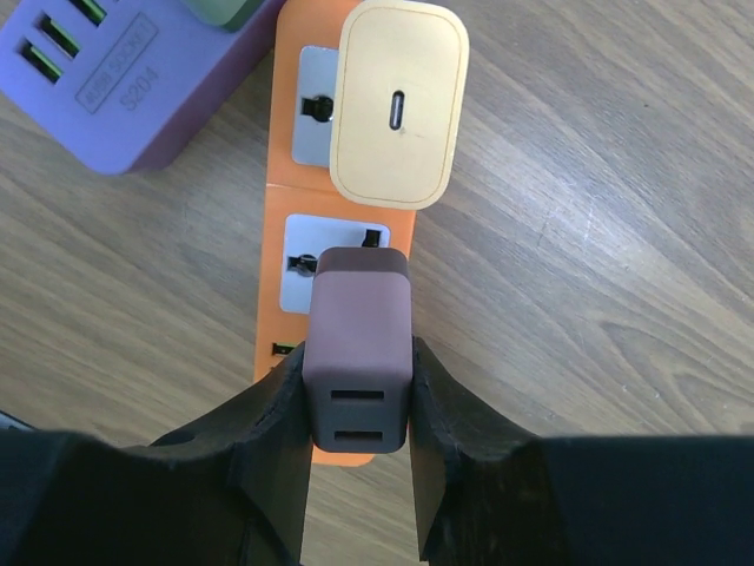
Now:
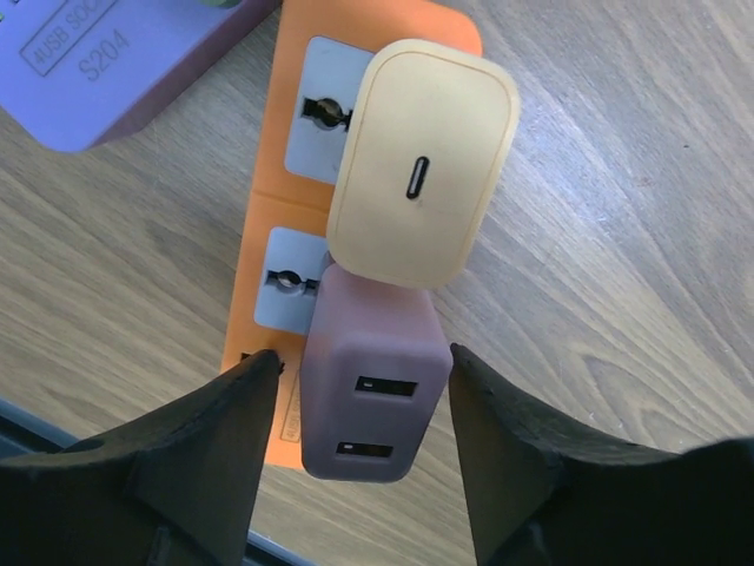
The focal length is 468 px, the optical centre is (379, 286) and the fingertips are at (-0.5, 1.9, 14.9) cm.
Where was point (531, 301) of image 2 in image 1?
[537, 273]
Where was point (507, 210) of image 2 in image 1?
[496, 188]
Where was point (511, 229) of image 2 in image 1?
[504, 205]
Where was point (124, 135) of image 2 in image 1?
[156, 168]
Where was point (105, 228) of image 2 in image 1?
[144, 257]
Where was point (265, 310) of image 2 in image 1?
[290, 296]
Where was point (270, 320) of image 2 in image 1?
[295, 305]
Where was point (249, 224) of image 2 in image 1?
[267, 216]
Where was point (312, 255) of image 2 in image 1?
[326, 236]
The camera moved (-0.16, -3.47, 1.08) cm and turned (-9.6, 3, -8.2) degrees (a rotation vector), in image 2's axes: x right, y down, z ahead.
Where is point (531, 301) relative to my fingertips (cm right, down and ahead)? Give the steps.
Match in image 1: (537, 273)
Lens distortion: small
Corrected for the turn = (537, 273) rotated by (9.6, -3, 8.2) degrees = (518, 216)
Disparity in y = 216 − 301 = -85 px
Pixels from centre = 216 − 286 = -70 px
Depth = (focal length × move down − pixels from centre × move ahead) / disparity = (468 × (-3.47) − (-70) × 1.08) / (-85) = (-1623.96 − (-75.6)) / (-85) = -1548.36 / (-85) = 18.2 cm
Right of the camera = (x − centre x) × depth / focal length = (531 − 379) × 18.2 / 468 = 5.9 cm
Down from the camera = (y − centre y) × depth / focal length = (301 − 286) × 18.2 / 468 = 0.6 cm
Offset = (right, down, depth) − fingertips = (5.9, 0.6, 18.2) − (-0.5, 1.9, 14.9) = (6.4, -1.3, 3.3) cm
Would the fingertips close on that exact spot? no
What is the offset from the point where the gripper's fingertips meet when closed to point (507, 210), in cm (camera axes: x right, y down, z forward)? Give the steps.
Match in image 1: (496, 188)
Lens distortion: small
Corrected for the turn = (496, 188) rotated by (9.6, -3, 8.2) degrees = (494, 121)
Disparity in y = 121 − 210 = -89 px
Pixels from centre = 121 − 286 = -165 px
Depth = (focal length × move down − pixels from centre × move ahead) / disparity = (468 × (-3.47) − (-165) × 1.08) / (-89) = (-1623.96 − (-178.2)) / (-89) = -1445.76 / (-89) = 16.2 cm
Right of the camera = (x − centre x) × depth / focal length = (507 − 379) × 16.2 / 468 = 4.4 cm
Down from the camera = (y − centre y) × depth / focal length = (210 − 286) × 16.2 / 468 = -2.6 cm
Offset = (right, down, depth) − fingertips = (4.4, -2.6, 16.2) − (-0.5, 1.9, 14.9) = (4.9, -4.5, 1.3) cm
Would the fingertips close on that exact spot? no
